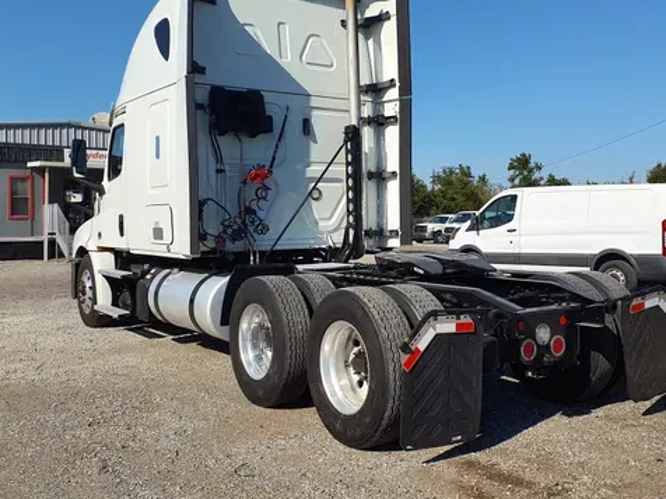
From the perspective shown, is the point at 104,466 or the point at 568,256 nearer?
the point at 104,466

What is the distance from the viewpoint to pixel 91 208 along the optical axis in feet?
35.8

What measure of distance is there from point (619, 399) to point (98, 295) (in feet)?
22.3

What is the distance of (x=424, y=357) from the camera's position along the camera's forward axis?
4.57 meters

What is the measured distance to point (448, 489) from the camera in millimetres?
4427

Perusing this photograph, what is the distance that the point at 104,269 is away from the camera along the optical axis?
10.3m

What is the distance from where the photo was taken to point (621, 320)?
5.38m

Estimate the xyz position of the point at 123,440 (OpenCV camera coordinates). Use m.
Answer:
(-1.46, 1.34, 5.52)

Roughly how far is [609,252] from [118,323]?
8.19m

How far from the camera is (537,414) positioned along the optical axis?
5.95m

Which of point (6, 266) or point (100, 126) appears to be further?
point (100, 126)

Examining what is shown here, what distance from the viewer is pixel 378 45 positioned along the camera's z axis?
841cm

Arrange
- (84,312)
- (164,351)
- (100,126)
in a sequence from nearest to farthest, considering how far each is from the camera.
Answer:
(164,351)
(84,312)
(100,126)

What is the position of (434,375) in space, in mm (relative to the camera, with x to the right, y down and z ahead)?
(602, 745, 4587)

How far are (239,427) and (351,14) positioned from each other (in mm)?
4635

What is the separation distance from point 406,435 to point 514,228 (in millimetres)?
10878

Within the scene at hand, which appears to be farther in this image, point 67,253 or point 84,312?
point 67,253

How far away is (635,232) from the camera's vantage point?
1305 cm

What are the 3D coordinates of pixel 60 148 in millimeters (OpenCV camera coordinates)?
(-8969, -3336, 25902)

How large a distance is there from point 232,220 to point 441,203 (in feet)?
164

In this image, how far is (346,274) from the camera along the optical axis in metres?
6.76

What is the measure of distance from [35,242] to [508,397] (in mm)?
21510

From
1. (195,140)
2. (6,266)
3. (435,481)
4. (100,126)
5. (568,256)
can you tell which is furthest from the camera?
(100,126)
